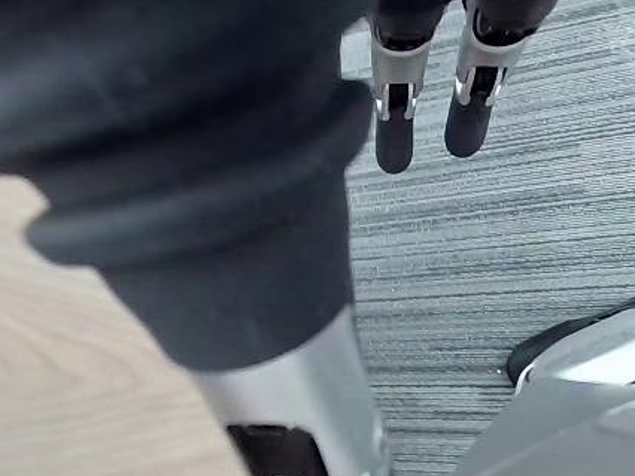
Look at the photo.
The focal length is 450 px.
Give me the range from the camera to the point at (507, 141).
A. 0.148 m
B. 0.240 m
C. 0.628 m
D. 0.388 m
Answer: C.
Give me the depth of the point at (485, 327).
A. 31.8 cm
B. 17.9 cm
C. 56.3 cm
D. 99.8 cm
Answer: C.
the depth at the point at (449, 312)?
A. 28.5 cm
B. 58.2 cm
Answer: B.
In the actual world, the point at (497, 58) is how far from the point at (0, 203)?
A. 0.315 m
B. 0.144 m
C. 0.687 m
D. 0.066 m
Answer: A.
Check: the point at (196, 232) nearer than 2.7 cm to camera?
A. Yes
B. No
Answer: B.
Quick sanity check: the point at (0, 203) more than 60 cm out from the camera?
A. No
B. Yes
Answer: A.
